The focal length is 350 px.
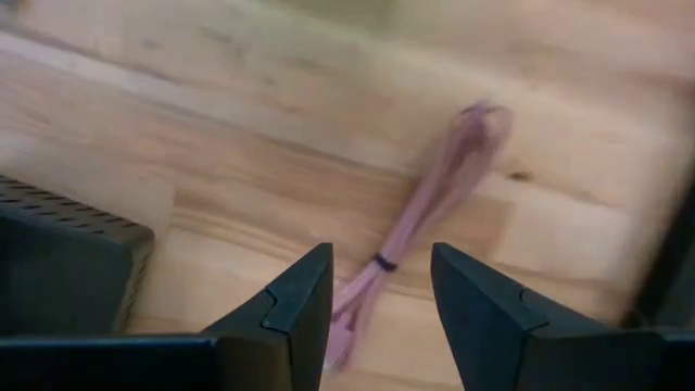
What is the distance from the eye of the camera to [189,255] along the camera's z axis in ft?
0.61

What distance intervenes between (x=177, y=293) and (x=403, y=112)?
15.5 centimetres

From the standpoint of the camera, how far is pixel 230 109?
171mm

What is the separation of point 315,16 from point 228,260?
131 millimetres

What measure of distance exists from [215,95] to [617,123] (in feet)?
0.69

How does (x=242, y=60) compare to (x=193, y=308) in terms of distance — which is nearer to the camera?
(x=242, y=60)

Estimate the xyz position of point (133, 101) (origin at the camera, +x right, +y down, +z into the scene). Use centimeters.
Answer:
(-10.6, -4.5, 16.7)

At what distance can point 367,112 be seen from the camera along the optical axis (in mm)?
176

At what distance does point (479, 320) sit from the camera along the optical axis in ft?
0.24

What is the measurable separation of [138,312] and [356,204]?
0.13m

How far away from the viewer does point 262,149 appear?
0.18m

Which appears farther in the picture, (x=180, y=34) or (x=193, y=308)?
(x=193, y=308)

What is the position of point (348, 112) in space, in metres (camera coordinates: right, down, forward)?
(-0.003, -0.042, 0.176)

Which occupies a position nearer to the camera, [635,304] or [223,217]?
[223,217]

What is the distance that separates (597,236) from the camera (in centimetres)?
20.0

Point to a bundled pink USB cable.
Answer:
[418, 222]

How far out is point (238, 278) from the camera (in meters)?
0.19

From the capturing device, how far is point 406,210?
0.621 ft
